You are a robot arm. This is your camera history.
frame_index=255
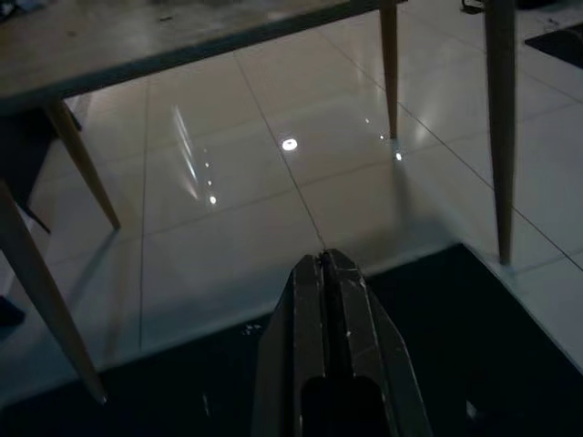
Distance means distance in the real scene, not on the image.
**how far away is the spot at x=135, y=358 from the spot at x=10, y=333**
Best guess: 0.418m.

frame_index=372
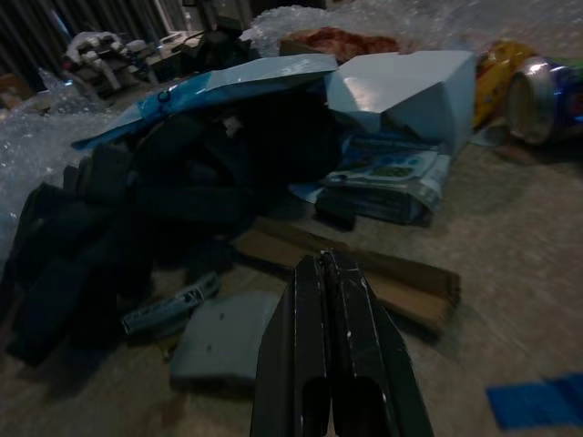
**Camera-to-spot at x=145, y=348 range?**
0.202m from the camera.

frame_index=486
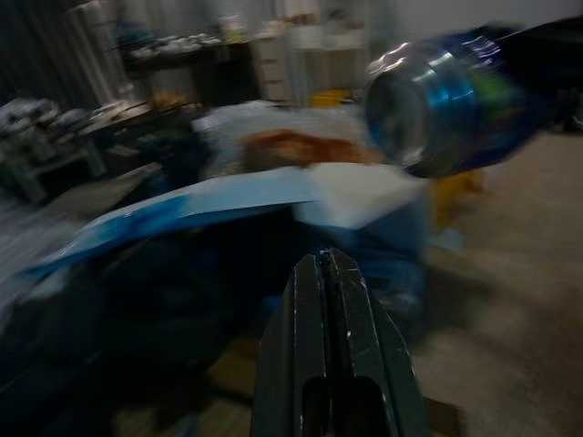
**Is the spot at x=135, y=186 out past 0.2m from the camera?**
yes

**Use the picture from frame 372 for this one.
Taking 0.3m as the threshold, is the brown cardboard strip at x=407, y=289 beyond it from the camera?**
no

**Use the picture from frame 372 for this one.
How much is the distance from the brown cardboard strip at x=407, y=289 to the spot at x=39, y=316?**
approx 0.178m

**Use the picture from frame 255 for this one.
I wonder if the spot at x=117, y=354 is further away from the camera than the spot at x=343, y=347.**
yes

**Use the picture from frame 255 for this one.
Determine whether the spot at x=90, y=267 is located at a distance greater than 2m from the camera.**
no

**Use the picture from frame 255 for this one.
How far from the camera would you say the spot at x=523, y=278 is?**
0.896m.

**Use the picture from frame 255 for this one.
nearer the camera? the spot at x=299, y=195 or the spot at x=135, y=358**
The spot at x=135, y=358 is nearer.

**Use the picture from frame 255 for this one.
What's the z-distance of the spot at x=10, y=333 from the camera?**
1.020m.

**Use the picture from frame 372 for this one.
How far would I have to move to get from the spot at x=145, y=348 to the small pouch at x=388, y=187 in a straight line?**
Around 0.170m.

